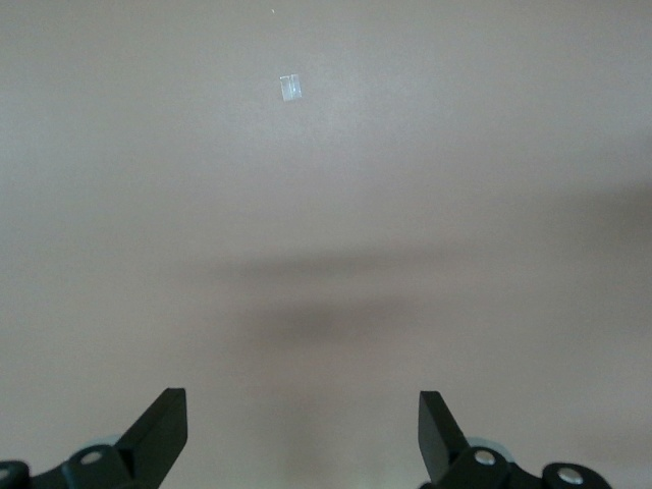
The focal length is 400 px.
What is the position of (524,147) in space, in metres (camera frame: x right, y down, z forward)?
(0.261, -0.136, 0.525)

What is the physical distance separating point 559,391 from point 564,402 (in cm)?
2.2

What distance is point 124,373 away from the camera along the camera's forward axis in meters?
0.599

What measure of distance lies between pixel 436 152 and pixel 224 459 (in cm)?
57.3

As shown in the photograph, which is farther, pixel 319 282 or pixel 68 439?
pixel 68 439

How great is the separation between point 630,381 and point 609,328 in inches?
3.79

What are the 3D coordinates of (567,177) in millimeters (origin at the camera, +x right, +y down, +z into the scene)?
(325, -97, 533)

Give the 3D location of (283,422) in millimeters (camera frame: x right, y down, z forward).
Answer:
(-71, 271, 615)

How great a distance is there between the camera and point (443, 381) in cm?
59.9

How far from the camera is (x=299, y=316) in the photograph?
57.8 centimetres

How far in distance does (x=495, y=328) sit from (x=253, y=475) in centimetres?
44.9

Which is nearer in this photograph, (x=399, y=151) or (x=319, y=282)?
(x=399, y=151)

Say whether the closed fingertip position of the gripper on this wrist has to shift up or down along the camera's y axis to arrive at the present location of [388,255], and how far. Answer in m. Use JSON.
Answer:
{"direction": "up", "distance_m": 0.053}

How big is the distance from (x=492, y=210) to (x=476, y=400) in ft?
0.965

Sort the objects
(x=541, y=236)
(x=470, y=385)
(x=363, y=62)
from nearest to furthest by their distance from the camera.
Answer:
(x=363, y=62) < (x=541, y=236) < (x=470, y=385)

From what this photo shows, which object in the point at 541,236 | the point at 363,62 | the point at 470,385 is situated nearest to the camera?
the point at 363,62

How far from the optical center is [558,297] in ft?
1.868

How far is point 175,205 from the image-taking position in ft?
1.788

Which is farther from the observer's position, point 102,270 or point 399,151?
point 102,270

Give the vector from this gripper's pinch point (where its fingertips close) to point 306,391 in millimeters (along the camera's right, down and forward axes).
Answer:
(-25, 156, 439)

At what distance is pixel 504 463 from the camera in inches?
3.93

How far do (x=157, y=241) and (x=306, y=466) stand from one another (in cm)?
42.1

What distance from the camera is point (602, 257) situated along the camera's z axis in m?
0.556

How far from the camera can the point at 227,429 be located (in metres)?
0.619

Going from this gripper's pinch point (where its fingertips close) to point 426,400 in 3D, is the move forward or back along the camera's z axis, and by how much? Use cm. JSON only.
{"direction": "back", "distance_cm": 2.2}

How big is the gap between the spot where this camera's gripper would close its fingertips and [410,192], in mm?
418

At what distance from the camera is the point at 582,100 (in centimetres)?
51.2
